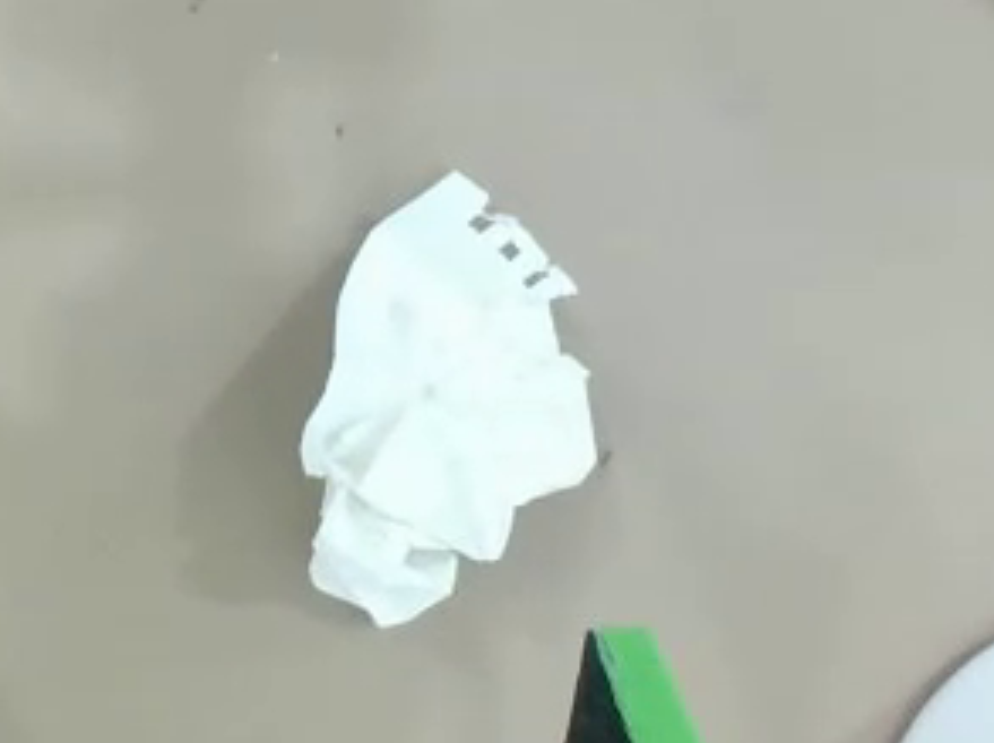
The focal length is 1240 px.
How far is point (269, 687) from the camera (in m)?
0.255
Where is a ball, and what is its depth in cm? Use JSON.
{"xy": [442, 418], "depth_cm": 22.8}
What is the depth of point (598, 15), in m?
0.238
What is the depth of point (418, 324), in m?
0.234
